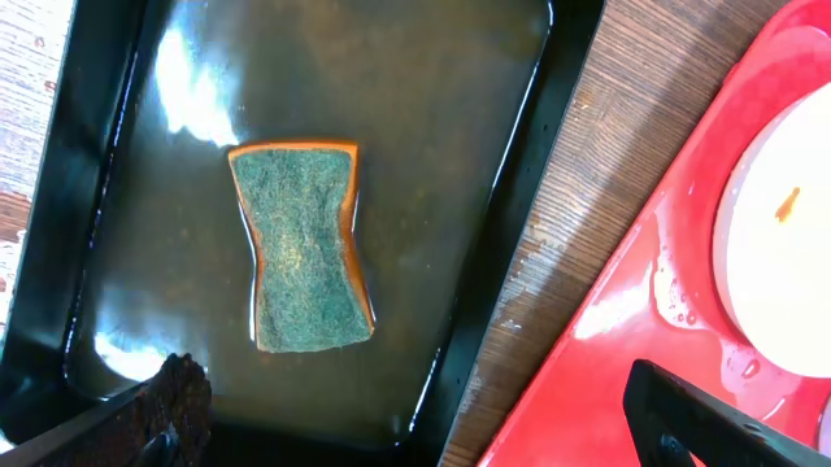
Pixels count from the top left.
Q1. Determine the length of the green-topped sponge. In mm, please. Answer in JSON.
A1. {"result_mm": 94}

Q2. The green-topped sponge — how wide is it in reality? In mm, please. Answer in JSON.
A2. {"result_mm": 44}

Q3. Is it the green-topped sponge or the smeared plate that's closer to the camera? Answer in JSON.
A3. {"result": "green-topped sponge"}

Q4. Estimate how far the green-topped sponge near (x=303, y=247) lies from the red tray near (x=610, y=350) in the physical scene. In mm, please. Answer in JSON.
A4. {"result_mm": 191}

